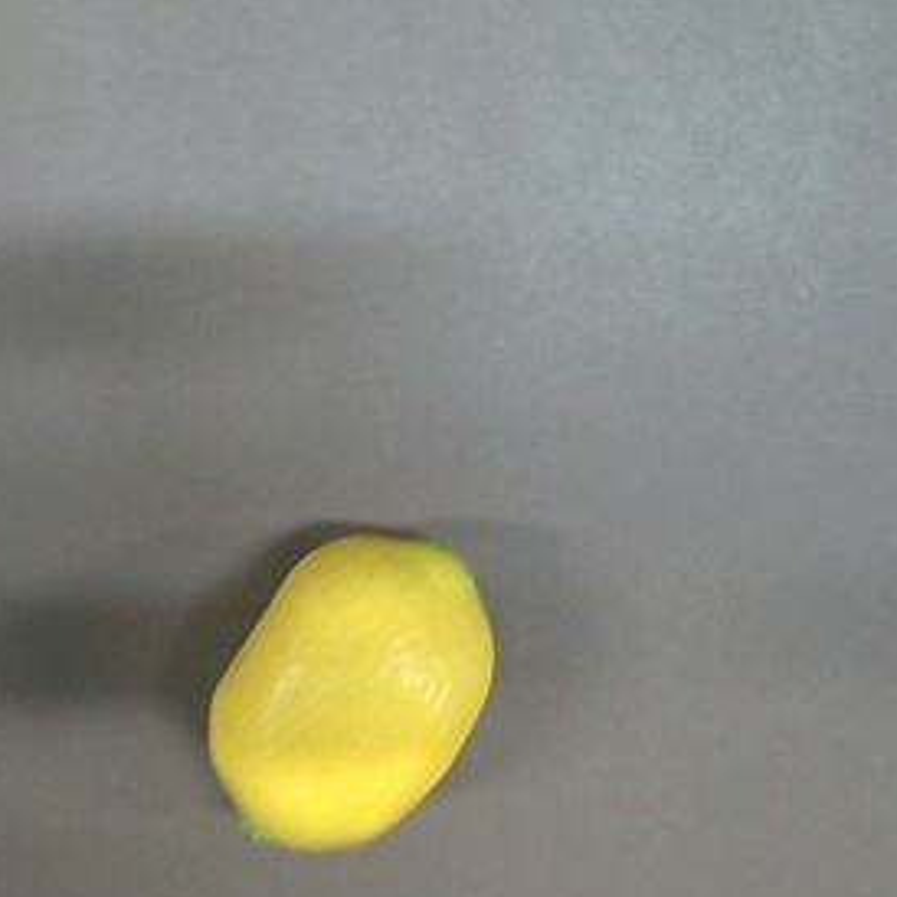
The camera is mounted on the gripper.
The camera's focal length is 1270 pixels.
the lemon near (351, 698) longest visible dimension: 82 mm.
